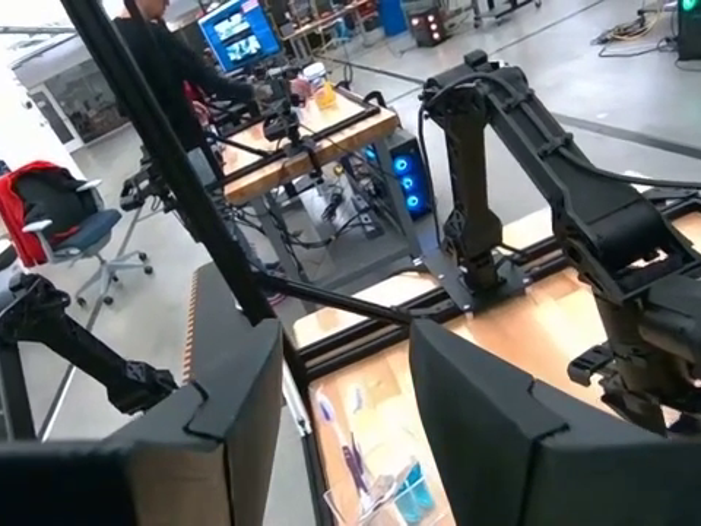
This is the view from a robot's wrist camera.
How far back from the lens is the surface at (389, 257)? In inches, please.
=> 88.6 inches
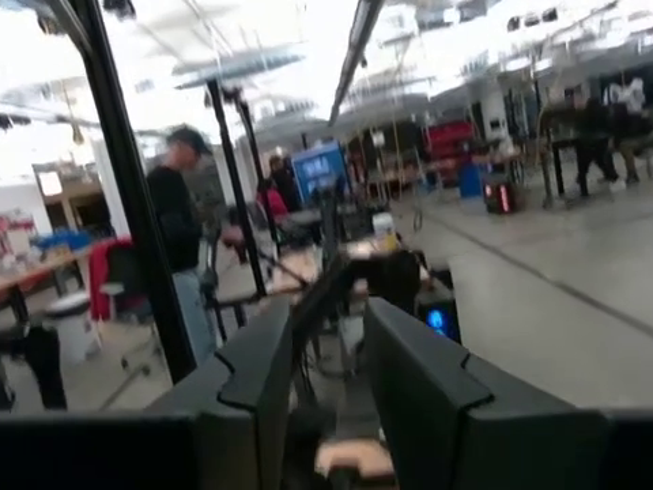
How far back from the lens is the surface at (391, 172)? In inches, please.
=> 237.3 inches
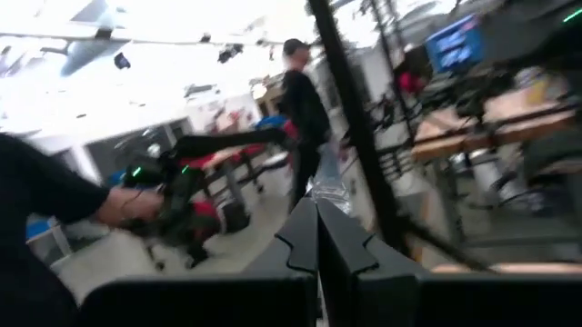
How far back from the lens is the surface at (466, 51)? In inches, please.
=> 103.8 inches
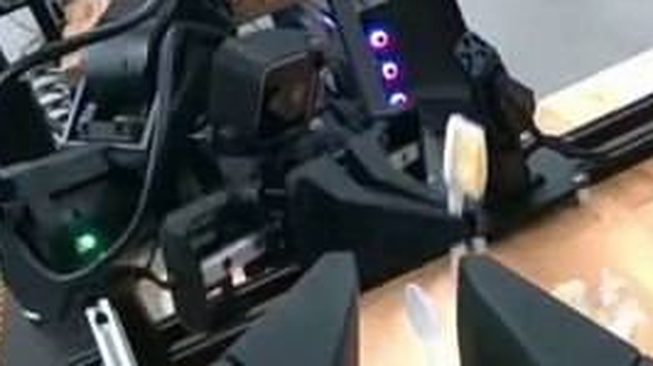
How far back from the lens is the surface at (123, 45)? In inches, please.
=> 16.5 inches
